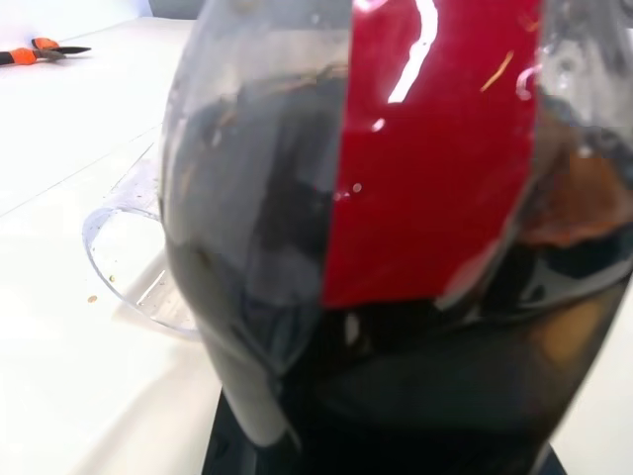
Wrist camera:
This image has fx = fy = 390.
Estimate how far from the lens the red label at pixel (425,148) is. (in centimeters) Approximately 9.3 centimeters.
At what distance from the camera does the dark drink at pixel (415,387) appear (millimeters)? Its depth is about 68 millimeters.
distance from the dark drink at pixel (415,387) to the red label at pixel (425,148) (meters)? Around 0.055 meters.
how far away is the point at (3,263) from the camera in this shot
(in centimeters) The depth is 18.7 centimeters.
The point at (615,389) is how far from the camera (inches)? Close to 5.0 inches.
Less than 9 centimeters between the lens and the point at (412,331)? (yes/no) yes
